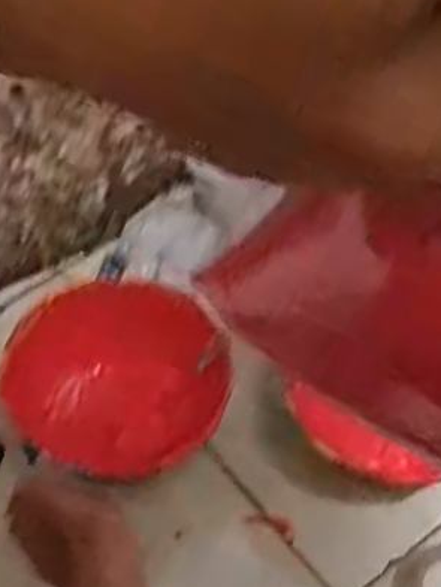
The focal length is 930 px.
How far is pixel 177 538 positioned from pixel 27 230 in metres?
0.29

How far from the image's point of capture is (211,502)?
0.72 m

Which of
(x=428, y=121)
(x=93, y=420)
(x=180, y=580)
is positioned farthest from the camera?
(x=93, y=420)

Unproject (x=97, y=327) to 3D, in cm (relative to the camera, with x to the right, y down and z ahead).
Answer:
(-10.2, 2.9, 76.7)

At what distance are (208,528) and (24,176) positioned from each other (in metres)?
0.32

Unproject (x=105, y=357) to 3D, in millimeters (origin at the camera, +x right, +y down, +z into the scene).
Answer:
(-96, 54, 769)

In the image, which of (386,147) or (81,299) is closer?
(386,147)

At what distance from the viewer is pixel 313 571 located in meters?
0.71

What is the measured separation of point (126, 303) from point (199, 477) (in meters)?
0.15

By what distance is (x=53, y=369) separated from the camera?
30.00 inches

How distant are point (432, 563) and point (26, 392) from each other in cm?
34.8

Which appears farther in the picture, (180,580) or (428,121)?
(180,580)

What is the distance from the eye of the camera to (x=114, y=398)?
76.6 centimetres

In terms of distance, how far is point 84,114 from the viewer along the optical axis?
74.3 centimetres

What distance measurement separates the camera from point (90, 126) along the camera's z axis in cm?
75.6

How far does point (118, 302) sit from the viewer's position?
76.9 centimetres

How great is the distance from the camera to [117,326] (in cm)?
76.9

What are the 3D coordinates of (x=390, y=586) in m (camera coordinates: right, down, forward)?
(0.129, 0.222, 0.692)

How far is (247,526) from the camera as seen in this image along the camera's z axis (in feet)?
2.37

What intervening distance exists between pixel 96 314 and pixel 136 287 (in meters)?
0.04

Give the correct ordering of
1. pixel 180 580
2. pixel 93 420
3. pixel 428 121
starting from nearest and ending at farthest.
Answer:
pixel 428 121
pixel 180 580
pixel 93 420

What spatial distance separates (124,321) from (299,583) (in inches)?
9.93

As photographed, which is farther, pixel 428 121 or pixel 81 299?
pixel 81 299
